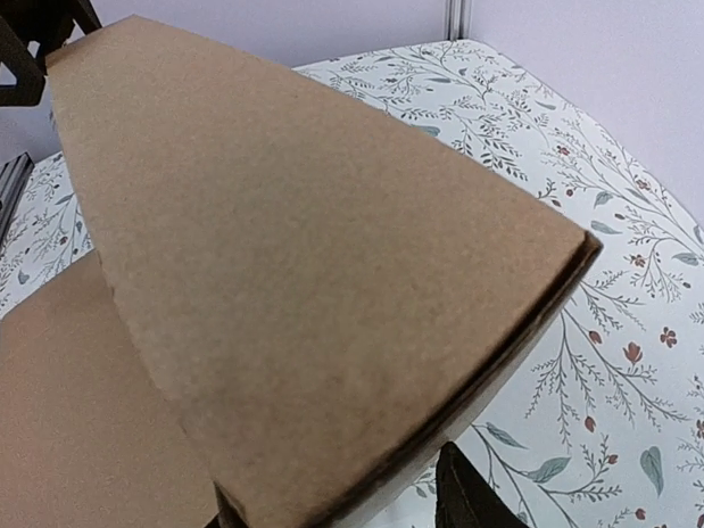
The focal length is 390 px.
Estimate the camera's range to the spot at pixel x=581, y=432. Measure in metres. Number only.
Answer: 0.189
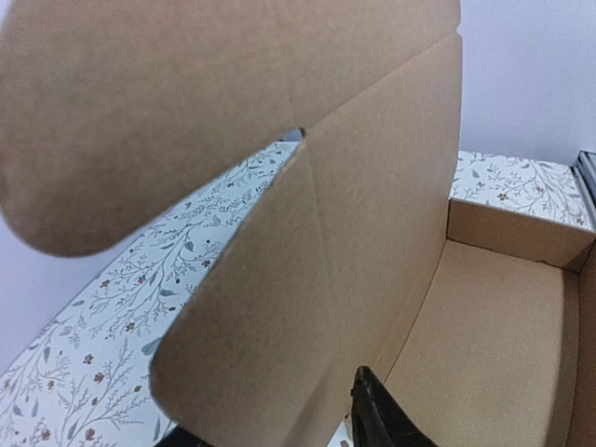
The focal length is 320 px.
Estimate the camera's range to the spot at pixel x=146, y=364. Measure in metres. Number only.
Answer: 0.305
